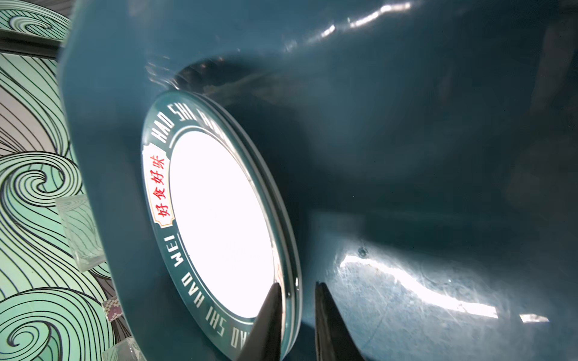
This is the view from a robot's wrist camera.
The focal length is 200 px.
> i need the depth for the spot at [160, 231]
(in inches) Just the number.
9
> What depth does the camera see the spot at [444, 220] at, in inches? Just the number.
3
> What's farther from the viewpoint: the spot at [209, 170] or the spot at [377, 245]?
spot at [209, 170]
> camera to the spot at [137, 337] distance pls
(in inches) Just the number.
8
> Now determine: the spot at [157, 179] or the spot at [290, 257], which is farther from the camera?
spot at [157, 179]
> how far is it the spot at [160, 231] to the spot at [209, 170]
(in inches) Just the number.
5
